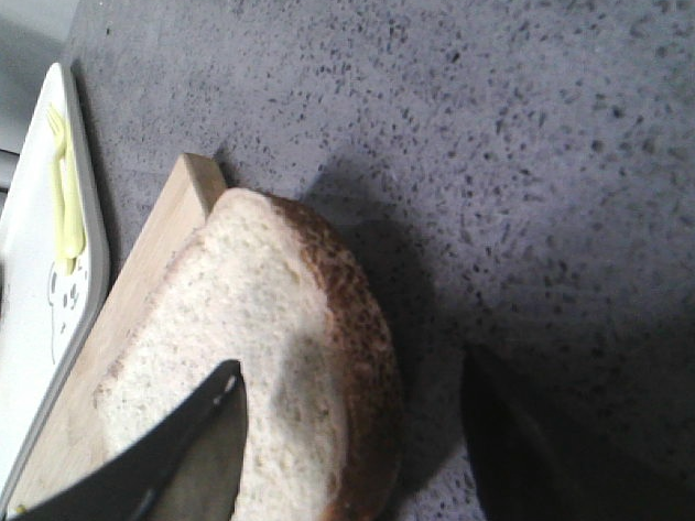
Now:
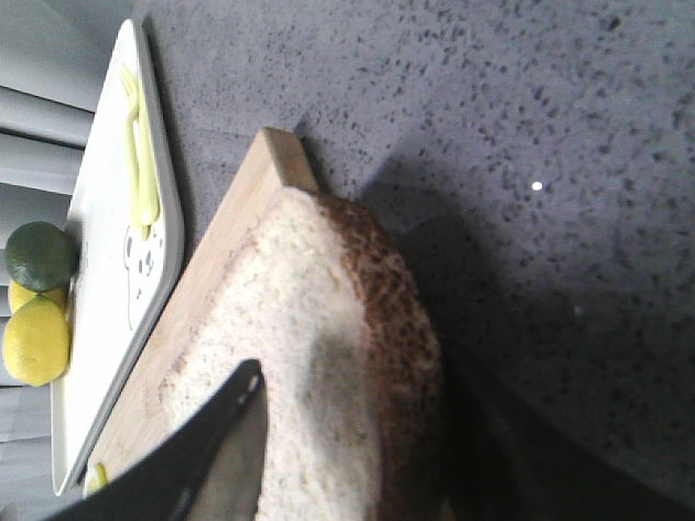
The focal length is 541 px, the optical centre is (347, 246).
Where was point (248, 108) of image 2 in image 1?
[171, 140]
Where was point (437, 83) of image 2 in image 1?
[331, 109]
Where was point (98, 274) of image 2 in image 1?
[20, 315]
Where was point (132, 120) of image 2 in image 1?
[59, 158]
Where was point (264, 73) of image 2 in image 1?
[187, 107]
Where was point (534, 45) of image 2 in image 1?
[402, 76]
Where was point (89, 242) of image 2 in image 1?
[11, 285]
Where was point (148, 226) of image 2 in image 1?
[73, 259]
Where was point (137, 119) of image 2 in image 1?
[63, 156]
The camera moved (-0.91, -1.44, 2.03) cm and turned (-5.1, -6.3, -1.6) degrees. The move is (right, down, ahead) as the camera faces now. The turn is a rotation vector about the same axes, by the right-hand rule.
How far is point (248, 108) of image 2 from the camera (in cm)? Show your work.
Match in image 1: (171, 140)
Lens distortion: small
With the camera's turn undone = (171, 140) rotated by (5.1, 6.3, 1.6) degrees = (235, 89)
Shift in y = 89 − 108 = -19 px
Pixels from centre = 89 − 246 = -157 px
Depth = (focal length × move down − pixels from centre × move ahead) / shift = (541 × (-1.44) − (-157) × 2.03) / (-19) = (-779.04 − (-318.71)) / (-19) = -460.33 / (-19) = 24.2 cm
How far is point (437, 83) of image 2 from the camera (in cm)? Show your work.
Match in image 1: (331, 109)
Lens distortion: small
With the camera's turn undone = (331, 109) rotated by (5.1, 6.3, 1.6) degrees = (396, 56)
Shift in x = 396 − 437 = -41 px
Pixels from centre = 396 − 347 = 49 px
Depth = (focal length × move right − pixels from centre × move ahead) / shift = (541 × (-0.91) − 49 × 2.03) / (-41) = (-492.31 − 99.47) / (-41) = -591.78 / (-41) = 14.4 cm
